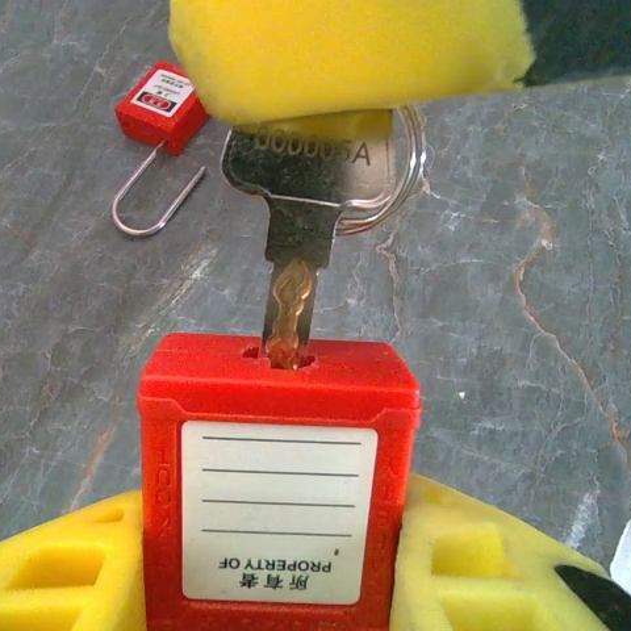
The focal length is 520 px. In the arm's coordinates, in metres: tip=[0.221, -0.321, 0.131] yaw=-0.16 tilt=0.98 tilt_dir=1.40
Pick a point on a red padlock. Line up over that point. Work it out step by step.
Red padlock: pixel (280, 500)
Spot straight below the gripper: (272, 508)
Gap right in the image ≈ 0.001 m
Gap up in the image ≈ -0.003 m
Image right, in the arm's axes = (cos(yaw), sin(yaw)) = (cos(-0.16), sin(-0.16)) = (0.987, -0.159)
Image up, in the arm's axes = (-sin(yaw), cos(yaw)) = (0.159, 0.987)
Move = gap right × image right + gap up × image up = 0.001 × (0.987, -0.159) + (-0.003) × (0.159, 0.987) = (0.001, -0.003) m
Goal = tip + move = (0.221, -0.321) + (0.001, -0.003) = (0.222, -0.324) m
Distance to move = √(0.001² + (-0.003)²) = 0.003 m
Lined up already (within 0.02 m)? 0.003 < 0.02, so yes
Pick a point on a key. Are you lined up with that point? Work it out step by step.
Key: pixel (292, 250)
Spot straight below the gripper: (272, 508)
Gap right in the image ≈ 0.004 m
Gap up in the image ≈ 0.027 m
Image right, in the arm's axes = (cos(yaw), sin(yaw)) = (cos(-0.16), sin(-0.16)) = (0.987, -0.159)
Image up, in the arm's axes = (-sin(yaw), cos(yaw)) = (0.159, 0.987)
Move = gap right × image right + gap up × image up = 0.004 × (0.987, -0.159) + 0.027 × (0.159, 0.987) = (0.008, 0.026) m
Goal = tip + move = (0.221, -0.321) + (0.008, 0.026) = (0.229, -0.295) m
Distance to move = √(0.008² + 0.026²) = 0.027 m
Lined up (within 0.02 m)? 0.027 ≥ 0.02, so no
